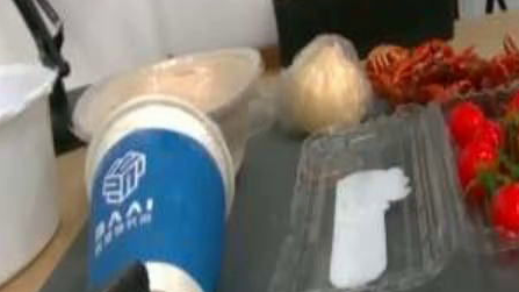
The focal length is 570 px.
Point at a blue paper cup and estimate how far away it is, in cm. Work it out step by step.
Position in the image: (159, 171)
Edges: (90, 242), (224, 237)
Size in the image = √((224 - 90)² + (242 - 237)²) = 134 px
True size ≈ 7.1 cm
Depth = focal length × true size / size in the image = 570 × 7.1 / 134 = 30.2 cm
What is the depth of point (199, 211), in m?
0.310
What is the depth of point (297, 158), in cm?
49.1
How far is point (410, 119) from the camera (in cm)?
46.2
